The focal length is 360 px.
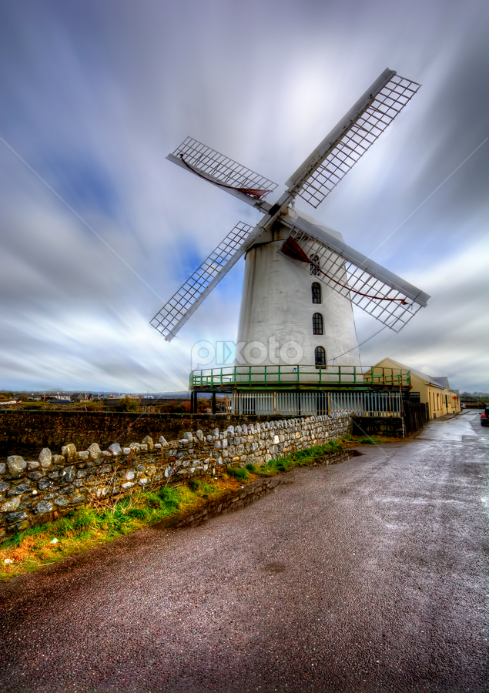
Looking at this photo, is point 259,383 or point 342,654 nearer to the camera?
point 342,654

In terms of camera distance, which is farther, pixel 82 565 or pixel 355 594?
pixel 82 565

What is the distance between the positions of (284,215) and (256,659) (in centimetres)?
1921

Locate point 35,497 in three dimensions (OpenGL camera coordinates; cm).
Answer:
(-268, -193, -461)

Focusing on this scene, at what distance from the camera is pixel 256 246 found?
19984mm

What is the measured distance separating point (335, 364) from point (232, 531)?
45.2 ft

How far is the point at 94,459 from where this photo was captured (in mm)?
5305

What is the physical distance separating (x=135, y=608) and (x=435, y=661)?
2.36m

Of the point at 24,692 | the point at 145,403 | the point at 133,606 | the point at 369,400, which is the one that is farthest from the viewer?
the point at 145,403

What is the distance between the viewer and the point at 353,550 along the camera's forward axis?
4250 millimetres

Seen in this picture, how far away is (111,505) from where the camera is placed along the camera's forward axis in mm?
5391

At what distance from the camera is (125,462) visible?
5.73m

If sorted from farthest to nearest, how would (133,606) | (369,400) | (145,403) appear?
(145,403)
(369,400)
(133,606)

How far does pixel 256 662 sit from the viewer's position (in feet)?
8.10

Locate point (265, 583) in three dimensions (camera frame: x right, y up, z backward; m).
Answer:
(0.20, -2.32, -3.54)

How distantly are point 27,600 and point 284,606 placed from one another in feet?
7.60

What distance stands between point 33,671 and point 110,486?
10.2ft

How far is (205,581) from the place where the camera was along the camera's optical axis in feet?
11.8

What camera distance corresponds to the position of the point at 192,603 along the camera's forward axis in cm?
322

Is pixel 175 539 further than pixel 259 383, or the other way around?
pixel 259 383

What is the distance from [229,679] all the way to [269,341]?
16.0m

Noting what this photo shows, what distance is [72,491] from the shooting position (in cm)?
500

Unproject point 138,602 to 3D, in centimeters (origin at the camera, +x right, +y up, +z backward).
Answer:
(-95, -230, -324)
